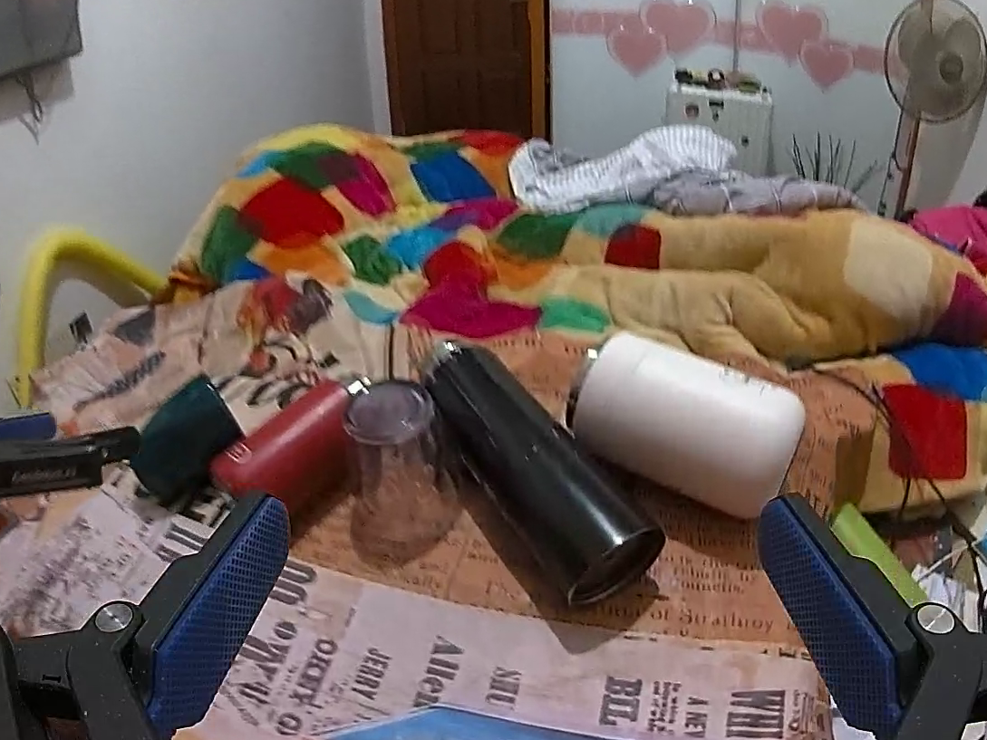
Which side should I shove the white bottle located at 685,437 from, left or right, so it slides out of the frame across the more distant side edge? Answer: right
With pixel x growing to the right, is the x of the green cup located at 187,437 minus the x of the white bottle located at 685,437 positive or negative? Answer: negative
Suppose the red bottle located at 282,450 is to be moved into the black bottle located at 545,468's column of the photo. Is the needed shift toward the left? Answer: no
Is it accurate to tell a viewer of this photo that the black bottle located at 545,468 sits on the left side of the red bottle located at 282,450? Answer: no
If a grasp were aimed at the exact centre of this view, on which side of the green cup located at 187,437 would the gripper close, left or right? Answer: right
